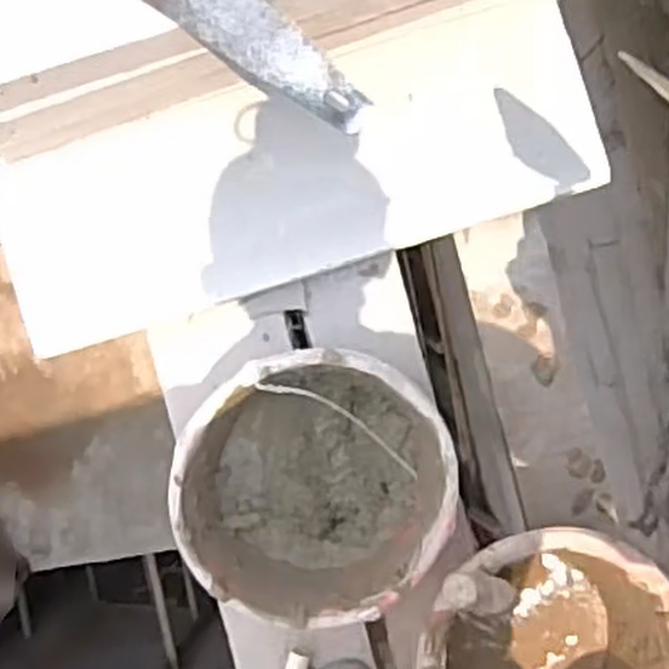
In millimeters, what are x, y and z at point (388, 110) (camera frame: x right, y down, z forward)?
(52, -221, 892)

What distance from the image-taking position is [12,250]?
3.029 ft

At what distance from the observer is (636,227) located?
1.49m

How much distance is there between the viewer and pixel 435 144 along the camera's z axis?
0.91 metres

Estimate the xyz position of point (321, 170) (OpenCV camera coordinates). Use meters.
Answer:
(-0.014, -0.165, 0.904)

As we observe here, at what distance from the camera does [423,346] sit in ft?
3.28

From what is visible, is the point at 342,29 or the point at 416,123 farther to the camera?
the point at 416,123

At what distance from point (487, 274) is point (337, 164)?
214 mm

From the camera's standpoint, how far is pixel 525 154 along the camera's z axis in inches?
35.75

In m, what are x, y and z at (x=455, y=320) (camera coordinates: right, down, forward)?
(0.129, -0.016, 0.999)

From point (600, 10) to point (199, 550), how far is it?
945 mm

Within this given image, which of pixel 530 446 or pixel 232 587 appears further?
pixel 530 446

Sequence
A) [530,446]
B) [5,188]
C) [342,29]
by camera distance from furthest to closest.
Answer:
[530,446]
[5,188]
[342,29]

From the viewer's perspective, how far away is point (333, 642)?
39.79 inches

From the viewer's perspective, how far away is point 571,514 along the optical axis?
1004 mm

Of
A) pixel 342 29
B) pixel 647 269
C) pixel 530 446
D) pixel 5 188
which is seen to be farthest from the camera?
pixel 647 269

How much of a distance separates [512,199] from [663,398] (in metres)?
0.66

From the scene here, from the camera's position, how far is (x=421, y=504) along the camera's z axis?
2.875 ft

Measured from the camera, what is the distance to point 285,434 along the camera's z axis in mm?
946

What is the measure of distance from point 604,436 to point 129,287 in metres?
1.23

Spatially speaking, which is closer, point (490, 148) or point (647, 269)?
point (490, 148)

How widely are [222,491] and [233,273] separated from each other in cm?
21.9
